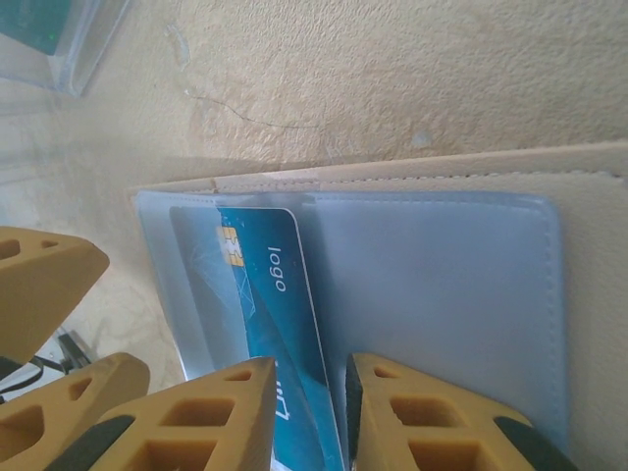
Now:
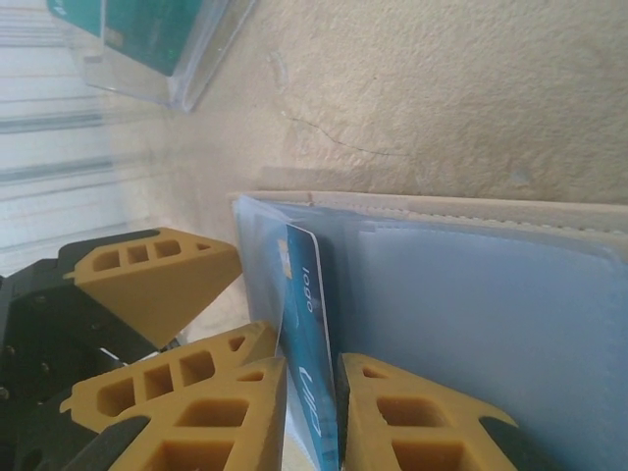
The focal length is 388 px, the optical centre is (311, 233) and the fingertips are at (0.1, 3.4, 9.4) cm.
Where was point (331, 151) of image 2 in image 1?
[240, 129]
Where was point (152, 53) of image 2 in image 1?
[26, 26]
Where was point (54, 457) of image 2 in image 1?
out of view
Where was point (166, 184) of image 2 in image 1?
[58, 182]
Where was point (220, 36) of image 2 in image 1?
[109, 7]
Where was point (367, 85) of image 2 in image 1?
[272, 57]
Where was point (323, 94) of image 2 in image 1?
[228, 69]
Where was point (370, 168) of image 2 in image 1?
[281, 143]
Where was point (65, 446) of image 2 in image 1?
out of view
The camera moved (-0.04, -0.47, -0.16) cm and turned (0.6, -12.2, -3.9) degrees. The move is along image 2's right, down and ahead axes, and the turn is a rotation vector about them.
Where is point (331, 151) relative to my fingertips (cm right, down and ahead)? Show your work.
Match in image 1: (240, 129)
Lens distortion: small
With the camera's turn undone = (240, 129) rotated by (-0.6, 12.2, 3.9) degrees = (330, 133)
Shift in y = 133 - 151 = -18 px
Pixels from centre = 133 - 233 = -100 px
Depth = (focal length · move down - pixels from centre · move ahead) / shift = (388 · (-0.47) - (-100) · (-0.16)) / (-18) = (-182.36 - 16) / (-18) = -198.36 / (-18) = 11.0 cm
Right of the camera = (x - centre x) · depth / focal length = (331 - 311) · 11.0 / 388 = 0.6 cm
Down from the camera = (y - centre y) · depth / focal length = (151 - 233) · 11.0 / 388 = -2.3 cm
From the fingertips = (right, down, depth) - fingertips = (0.6, -2.3, 11.0) - (0.1, 3.4, 9.4) = (0.5, -5.7, 1.6) cm
If I closed now, would that point be between the fingertips? no
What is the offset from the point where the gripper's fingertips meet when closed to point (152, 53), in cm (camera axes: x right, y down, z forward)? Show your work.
Match in image 1: (26, 26)
Lens distortion: small, but the parallax is too slight for a reliable depth
Depth by eye ≈ 17.1 cm
Right of the camera = (x - centre x) · depth / focal length = (152 - 311) · 17.1 / 388 = -7.0 cm
Down from the camera = (y - centre y) · depth / focal length = (53 - 233) · 17.1 / 388 = -7.9 cm
From the fingertips = (right, down, depth) - fingertips = (-7.0, -7.9, 17.1) - (0.1, 3.4, 9.4) = (-7.1, -11.3, 7.7) cm
If I closed now, would that point be between the fingertips? no
